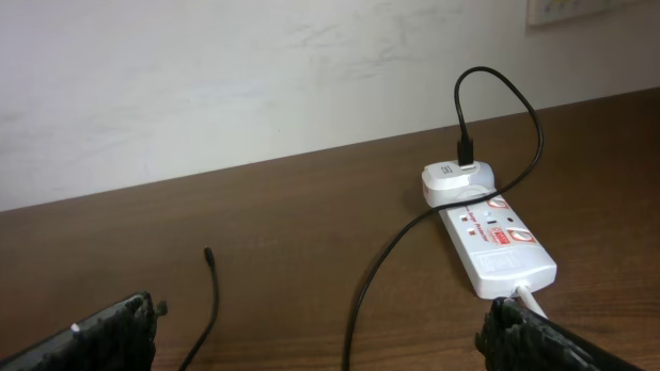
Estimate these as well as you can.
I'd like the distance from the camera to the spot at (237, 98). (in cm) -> approximately 58.1 centimetres
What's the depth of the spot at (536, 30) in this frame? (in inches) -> approximately 21.1 inches
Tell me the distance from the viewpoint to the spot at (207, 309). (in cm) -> approximately 34.0 centimetres
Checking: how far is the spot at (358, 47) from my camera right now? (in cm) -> approximately 54.6 centimetres
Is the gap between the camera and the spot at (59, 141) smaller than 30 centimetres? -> no
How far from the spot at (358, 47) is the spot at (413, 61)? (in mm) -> approximately 92 millimetres
